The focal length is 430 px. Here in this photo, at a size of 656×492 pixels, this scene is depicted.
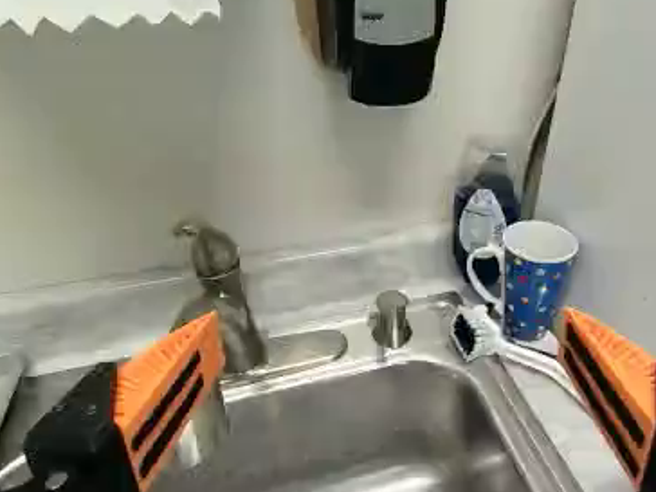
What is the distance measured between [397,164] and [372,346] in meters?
0.245

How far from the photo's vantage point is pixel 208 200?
55.8cm

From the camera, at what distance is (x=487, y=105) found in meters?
0.537

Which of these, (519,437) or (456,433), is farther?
(456,433)

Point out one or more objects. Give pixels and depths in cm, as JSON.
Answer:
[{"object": "blue patterned mug", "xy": [534, 287], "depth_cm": 48.6}, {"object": "bottle", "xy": [483, 204], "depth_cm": 53.0}, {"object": "white-handled brush", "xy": [512, 352], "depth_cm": 50.5}]

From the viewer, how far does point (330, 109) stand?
516 millimetres

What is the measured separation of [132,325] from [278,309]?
0.609 feet

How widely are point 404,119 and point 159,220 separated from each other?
33.0 centimetres

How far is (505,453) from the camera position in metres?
0.448

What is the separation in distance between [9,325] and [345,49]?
1.687ft

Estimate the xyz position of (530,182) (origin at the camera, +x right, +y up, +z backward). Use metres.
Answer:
(0.283, 0.088, -0.566)

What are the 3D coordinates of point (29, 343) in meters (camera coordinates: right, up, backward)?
(-0.365, -0.119, -0.592)

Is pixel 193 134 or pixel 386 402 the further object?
pixel 386 402

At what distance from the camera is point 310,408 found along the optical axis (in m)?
0.557

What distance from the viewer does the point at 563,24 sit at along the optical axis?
482 millimetres

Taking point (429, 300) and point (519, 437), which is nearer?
point (519, 437)

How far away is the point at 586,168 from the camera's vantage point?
0.454 meters

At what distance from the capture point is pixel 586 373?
148 mm
